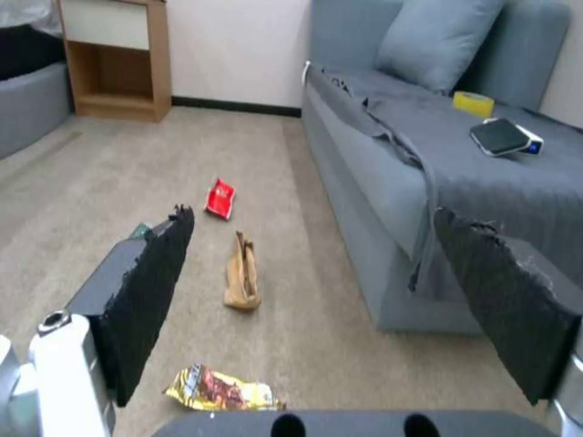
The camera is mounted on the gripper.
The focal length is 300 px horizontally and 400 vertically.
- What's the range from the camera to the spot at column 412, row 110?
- Around 83.0 cm
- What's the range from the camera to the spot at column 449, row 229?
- Around 11.5 cm
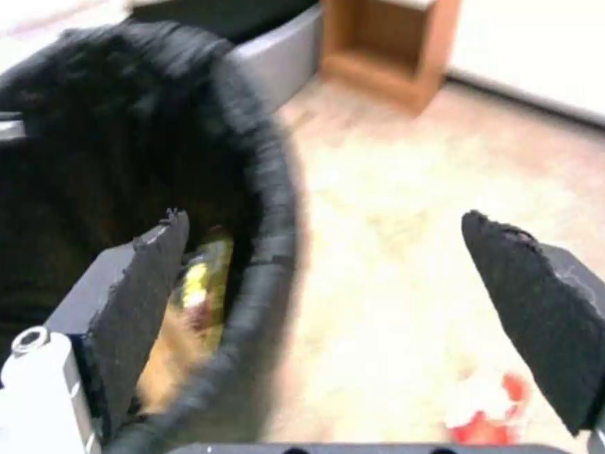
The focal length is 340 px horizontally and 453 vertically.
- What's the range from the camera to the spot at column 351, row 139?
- Around 104.8 cm
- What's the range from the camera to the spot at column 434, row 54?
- Around 113.1 cm
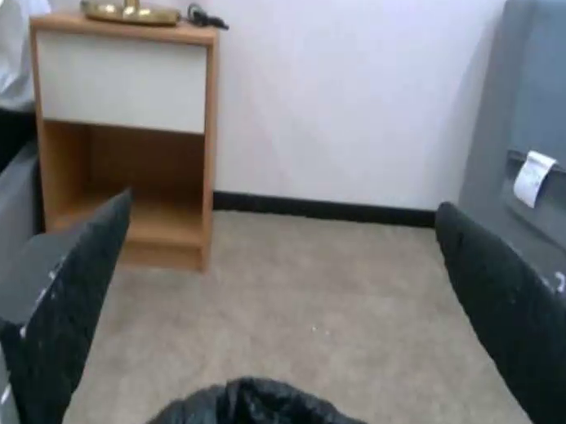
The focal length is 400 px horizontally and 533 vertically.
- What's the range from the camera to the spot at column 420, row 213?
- Around 137.8 cm
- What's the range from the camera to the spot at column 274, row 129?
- Around 125.2 cm
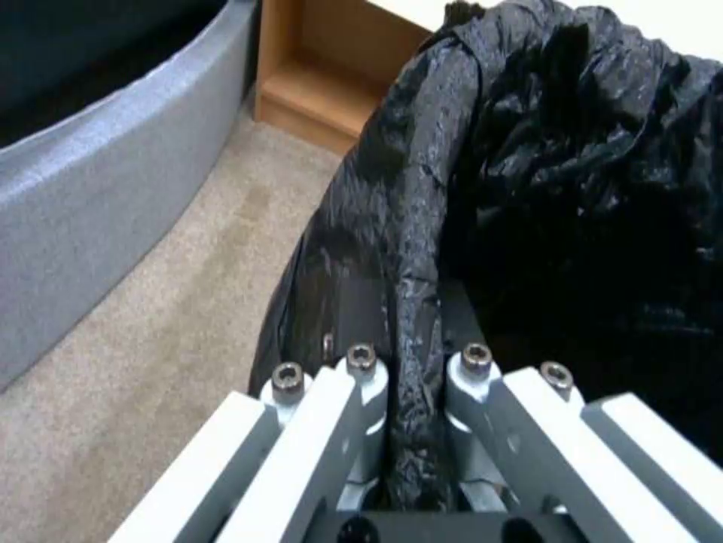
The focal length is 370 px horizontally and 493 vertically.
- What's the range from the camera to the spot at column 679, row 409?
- Around 20.9 cm
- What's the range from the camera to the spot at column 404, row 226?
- Around 10.9 cm
